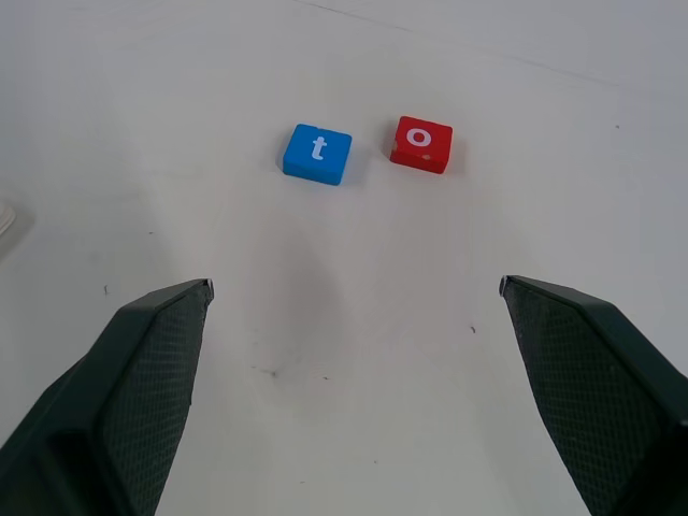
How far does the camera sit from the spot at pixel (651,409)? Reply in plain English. In this image, the depth of the spot at pixel (651,409) is roughly 5.8 cm.
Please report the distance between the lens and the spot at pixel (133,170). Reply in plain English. From the viewpoint of this photo, the spot at pixel (133,170) is 22.2 cm away.
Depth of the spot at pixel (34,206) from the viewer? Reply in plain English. The distance between the lens and the spot at pixel (34,206) is 20.5 cm.
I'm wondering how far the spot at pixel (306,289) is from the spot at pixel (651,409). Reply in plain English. As the crow flies, the spot at pixel (651,409) to the spot at pixel (306,289) is 14.2 cm.
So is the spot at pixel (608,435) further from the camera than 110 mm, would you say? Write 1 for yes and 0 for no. 0
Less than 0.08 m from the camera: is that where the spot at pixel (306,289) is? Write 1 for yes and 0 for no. 0
